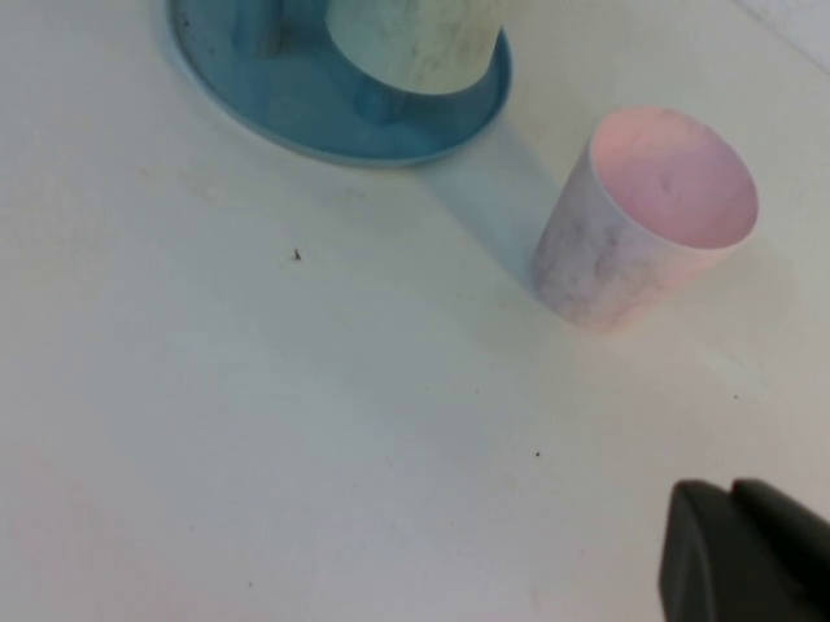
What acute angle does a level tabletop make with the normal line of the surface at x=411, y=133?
90 deg
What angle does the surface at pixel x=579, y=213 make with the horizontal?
84 deg
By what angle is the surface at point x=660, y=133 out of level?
79 deg
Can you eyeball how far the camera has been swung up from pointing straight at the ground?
36 deg
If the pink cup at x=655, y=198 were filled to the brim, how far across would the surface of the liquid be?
7.5 cm
